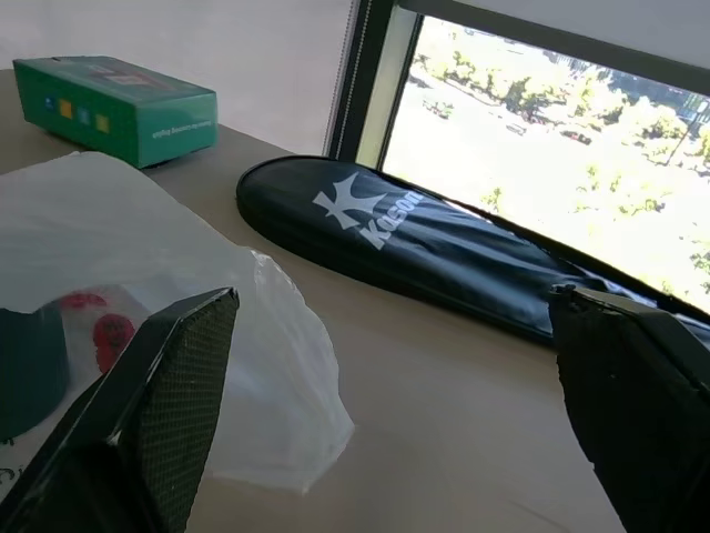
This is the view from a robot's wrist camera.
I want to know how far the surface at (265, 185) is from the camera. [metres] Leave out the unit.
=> 0.483
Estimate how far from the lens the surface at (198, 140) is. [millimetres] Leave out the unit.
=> 542
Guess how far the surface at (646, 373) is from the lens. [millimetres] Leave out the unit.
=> 67
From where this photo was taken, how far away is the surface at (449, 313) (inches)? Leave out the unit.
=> 16.3
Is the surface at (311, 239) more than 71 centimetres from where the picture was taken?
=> Nope
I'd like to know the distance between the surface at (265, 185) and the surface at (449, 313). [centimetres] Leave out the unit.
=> 23.9
